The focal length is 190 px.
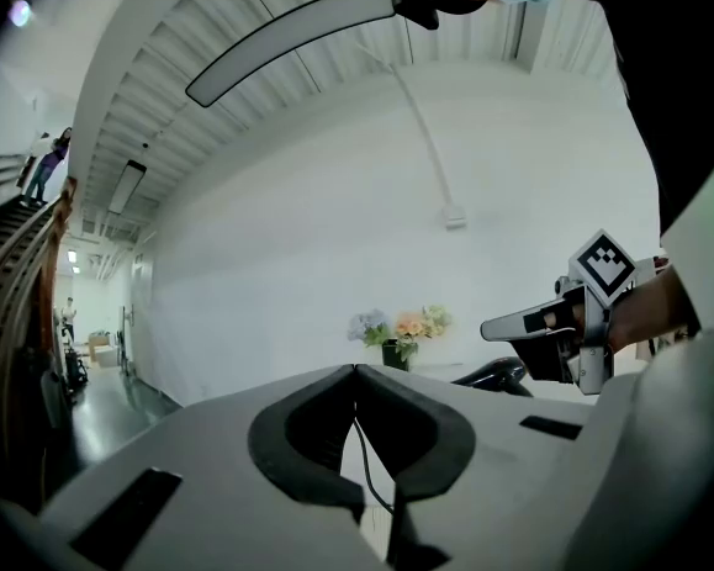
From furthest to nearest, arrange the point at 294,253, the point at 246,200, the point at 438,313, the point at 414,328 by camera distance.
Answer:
the point at 246,200
the point at 294,253
the point at 438,313
the point at 414,328

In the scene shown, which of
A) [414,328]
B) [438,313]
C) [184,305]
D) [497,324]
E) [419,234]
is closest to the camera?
[497,324]

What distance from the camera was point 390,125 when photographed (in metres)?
0.842

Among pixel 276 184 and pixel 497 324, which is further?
pixel 276 184

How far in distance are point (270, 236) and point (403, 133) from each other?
0.957 m

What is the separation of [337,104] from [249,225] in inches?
41.54

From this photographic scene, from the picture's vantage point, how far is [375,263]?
0.816 m

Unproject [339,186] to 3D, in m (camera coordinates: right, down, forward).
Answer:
(-0.090, -0.520, 0.903)

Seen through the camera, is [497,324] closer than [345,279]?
Yes

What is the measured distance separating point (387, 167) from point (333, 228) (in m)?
0.420

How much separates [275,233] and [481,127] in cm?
129.7

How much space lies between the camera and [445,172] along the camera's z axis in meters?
0.740

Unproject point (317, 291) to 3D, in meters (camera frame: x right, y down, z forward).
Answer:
(-0.192, 0.031, 0.896)

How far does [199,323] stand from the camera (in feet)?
4.050

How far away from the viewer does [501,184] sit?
65.6cm

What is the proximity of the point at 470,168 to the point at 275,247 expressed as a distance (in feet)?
3.601

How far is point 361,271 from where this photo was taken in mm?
832

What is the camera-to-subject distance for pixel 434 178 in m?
0.756

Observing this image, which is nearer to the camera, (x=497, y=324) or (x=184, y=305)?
(x=497, y=324)

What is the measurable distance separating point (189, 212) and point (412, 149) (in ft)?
6.926

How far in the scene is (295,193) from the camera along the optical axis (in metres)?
0.993

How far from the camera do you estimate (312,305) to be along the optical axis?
900 millimetres

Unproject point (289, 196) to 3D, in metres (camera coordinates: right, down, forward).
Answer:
(-0.405, -0.530, 1.005)
